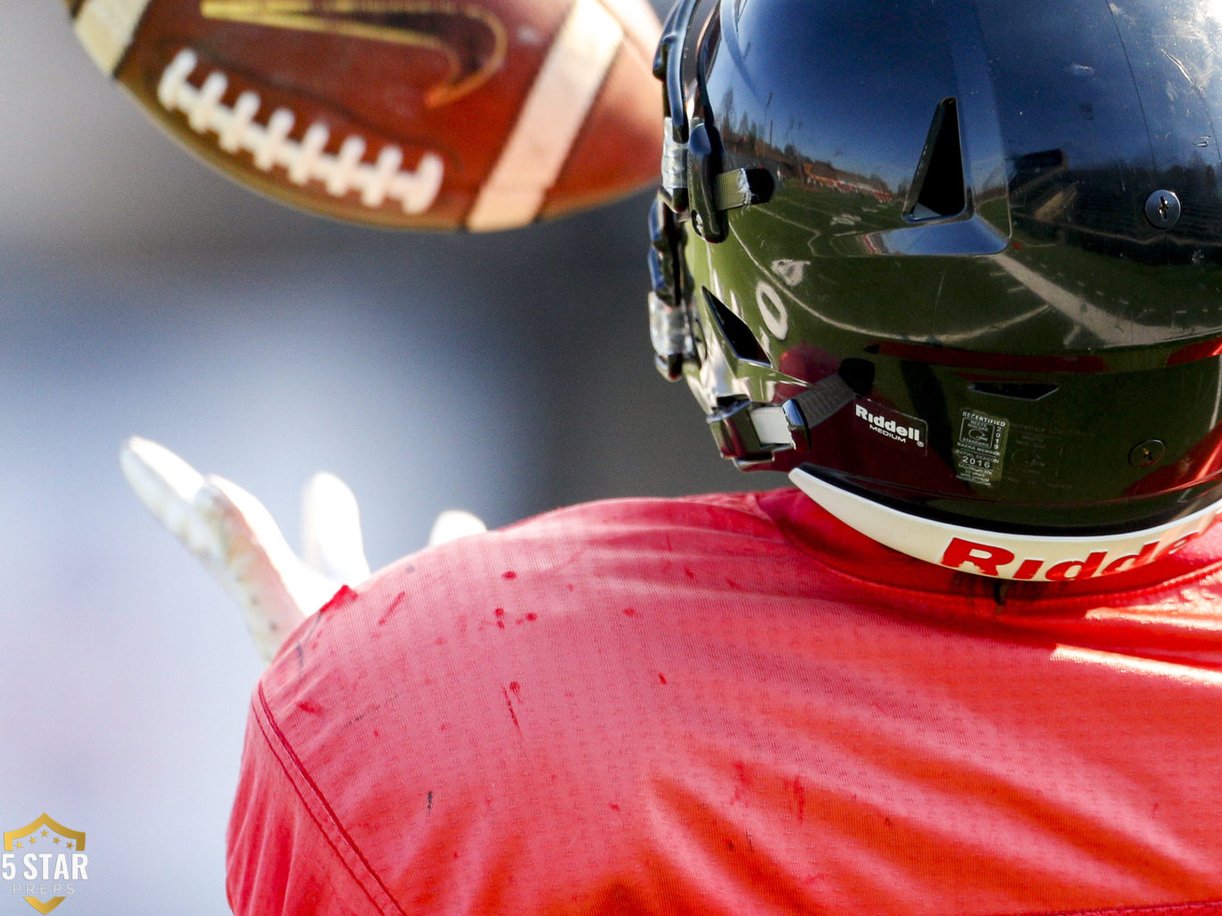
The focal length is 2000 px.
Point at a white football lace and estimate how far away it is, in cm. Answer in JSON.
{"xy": [297, 151], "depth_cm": 76.8}
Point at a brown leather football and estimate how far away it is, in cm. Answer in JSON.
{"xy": [353, 6], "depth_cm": 76.2}
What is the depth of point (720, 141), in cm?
49.6
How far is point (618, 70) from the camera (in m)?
0.815
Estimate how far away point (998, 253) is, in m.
0.453
